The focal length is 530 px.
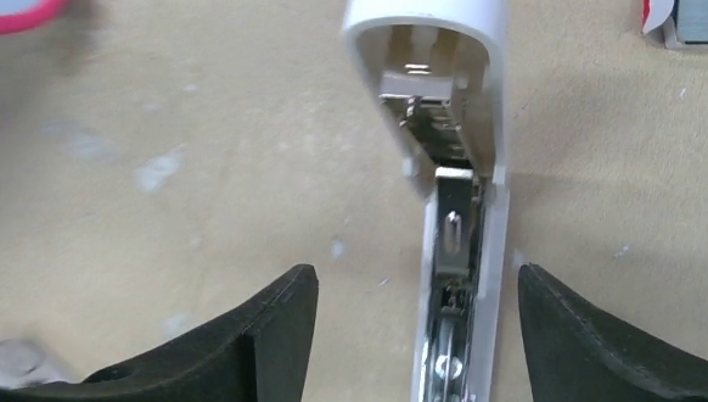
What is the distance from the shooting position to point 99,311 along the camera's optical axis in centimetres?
25.4

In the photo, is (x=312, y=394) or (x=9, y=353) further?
(x=9, y=353)

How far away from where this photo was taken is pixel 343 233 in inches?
8.41

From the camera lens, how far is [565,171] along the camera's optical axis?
7.26 inches

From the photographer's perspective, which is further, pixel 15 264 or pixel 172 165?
pixel 15 264

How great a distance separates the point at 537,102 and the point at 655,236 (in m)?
0.06

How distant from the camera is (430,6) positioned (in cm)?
8.4

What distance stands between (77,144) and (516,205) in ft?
0.63

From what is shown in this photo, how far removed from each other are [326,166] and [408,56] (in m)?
0.12

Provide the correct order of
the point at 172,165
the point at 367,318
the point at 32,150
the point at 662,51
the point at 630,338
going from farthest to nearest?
the point at 32,150 > the point at 172,165 > the point at 367,318 > the point at 662,51 > the point at 630,338

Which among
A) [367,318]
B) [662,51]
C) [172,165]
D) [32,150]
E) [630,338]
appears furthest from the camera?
[32,150]

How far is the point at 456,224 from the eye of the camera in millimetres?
158

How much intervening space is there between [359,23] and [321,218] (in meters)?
0.13

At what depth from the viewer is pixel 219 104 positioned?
22.7 cm

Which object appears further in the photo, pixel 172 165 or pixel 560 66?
pixel 172 165

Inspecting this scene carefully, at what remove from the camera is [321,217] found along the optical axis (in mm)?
216

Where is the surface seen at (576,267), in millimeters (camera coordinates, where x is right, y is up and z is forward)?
(82, -24, 185)

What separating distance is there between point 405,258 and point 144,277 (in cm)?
12.0

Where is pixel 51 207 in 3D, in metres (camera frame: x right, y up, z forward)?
(-0.136, -0.003, 0.259)

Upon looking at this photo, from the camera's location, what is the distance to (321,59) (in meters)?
0.21

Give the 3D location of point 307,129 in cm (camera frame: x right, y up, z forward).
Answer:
(-1.8, 2.8, 21.6)

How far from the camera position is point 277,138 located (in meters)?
0.22

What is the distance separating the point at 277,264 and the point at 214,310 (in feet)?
0.12
